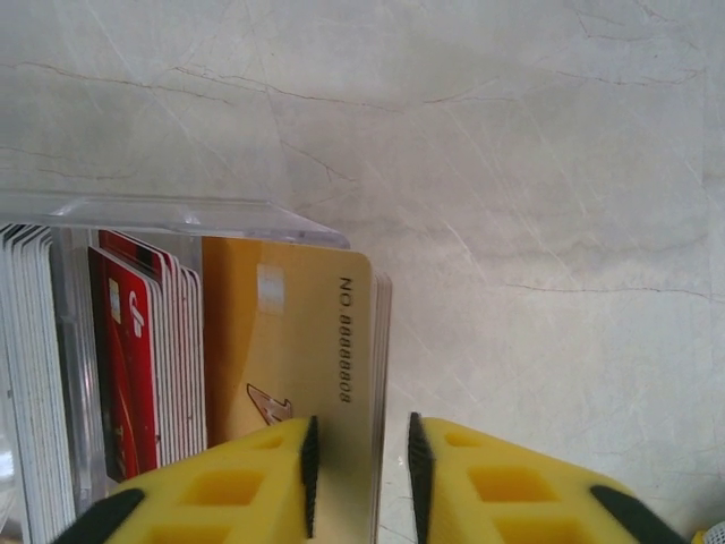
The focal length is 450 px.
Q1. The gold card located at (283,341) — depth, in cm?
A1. 9.9 cm

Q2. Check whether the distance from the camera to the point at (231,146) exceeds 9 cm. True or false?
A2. true

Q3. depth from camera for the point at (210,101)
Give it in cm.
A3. 14.5 cm

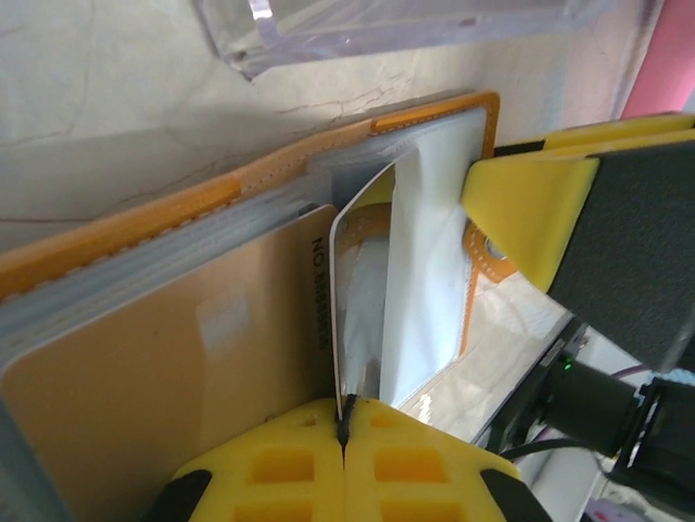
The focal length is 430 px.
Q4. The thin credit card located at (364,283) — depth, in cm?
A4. 9.7 cm

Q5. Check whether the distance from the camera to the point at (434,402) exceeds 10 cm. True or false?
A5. true

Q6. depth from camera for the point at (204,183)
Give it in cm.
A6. 6.9 cm

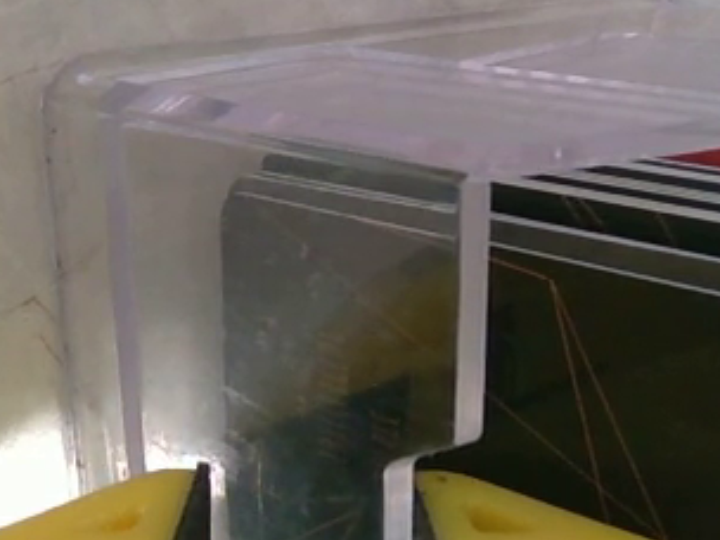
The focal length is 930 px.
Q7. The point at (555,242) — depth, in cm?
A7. 8.8 cm

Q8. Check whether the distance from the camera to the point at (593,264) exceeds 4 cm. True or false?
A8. true

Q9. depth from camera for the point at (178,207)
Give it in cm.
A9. 9.4 cm

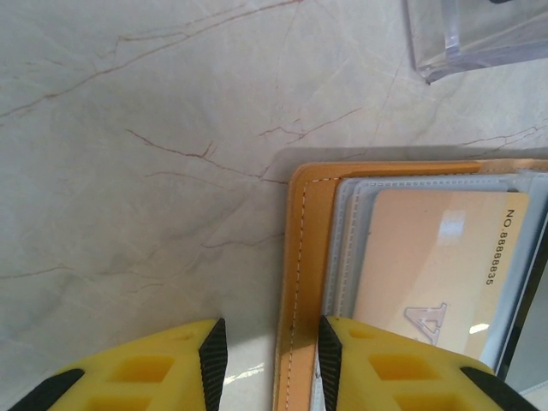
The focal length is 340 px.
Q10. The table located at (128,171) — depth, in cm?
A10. 7.1 cm

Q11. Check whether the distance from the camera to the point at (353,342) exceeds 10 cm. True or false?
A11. false

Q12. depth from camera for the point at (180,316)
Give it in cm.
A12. 8.6 cm

